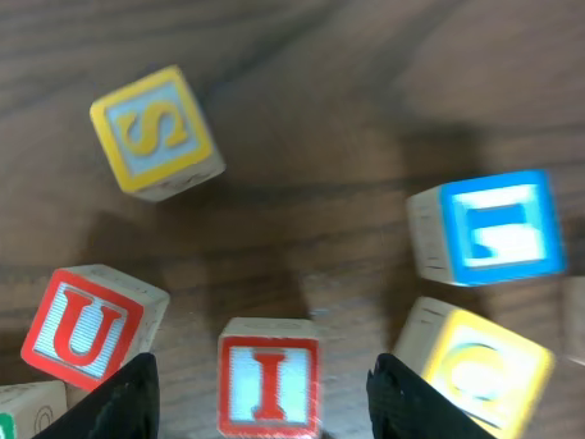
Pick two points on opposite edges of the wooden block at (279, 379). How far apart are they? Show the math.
Actual size ~ 2.9 cm
Opposite edges: (220, 378), (319, 380)
Apparent size = sqrt((319 - 220)**2 + (380 - 378)**2) = 99 px
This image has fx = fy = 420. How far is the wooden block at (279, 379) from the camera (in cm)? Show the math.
Depth = focal length * actual size / apparent size = 420 * 2.9 / 99 = 12.3 cm
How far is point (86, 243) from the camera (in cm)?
15.5
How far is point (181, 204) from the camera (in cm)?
15.5
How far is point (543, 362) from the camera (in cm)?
11.7
